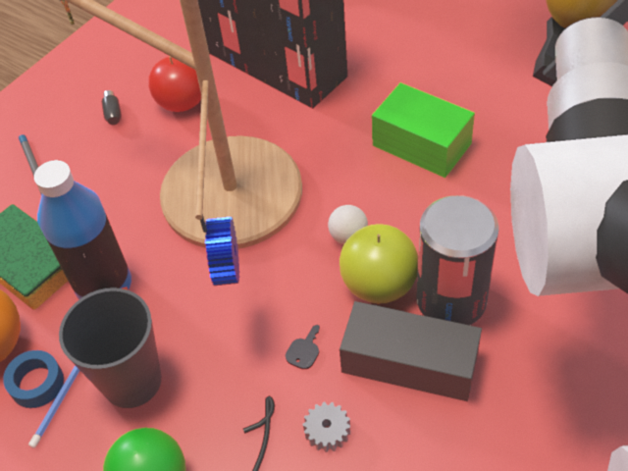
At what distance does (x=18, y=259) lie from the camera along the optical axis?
86.1cm

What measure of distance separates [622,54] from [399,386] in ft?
1.10

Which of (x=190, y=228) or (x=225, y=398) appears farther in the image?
(x=190, y=228)

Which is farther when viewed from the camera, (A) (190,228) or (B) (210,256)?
(A) (190,228)

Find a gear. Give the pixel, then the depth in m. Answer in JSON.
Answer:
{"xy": [222, 251], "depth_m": 0.702}

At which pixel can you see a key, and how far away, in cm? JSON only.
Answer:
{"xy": [303, 350], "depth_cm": 80.7}

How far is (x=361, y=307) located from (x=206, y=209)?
216 millimetres

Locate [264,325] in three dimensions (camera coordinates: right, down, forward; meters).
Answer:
(-0.047, 0.085, 0.830)

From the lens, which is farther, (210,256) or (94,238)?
(94,238)

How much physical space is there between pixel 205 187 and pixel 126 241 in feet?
0.33

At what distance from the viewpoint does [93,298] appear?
0.75m

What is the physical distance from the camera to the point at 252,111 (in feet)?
3.30

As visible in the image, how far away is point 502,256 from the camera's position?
85.9 centimetres

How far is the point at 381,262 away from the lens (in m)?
0.79

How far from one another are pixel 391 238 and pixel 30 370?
35.7 centimetres

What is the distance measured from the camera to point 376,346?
0.76m

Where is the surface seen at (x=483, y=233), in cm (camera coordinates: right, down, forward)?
(14.1, -0.2, 72.7)

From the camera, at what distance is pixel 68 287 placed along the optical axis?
2.865ft

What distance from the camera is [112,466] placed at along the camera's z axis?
2.269 ft
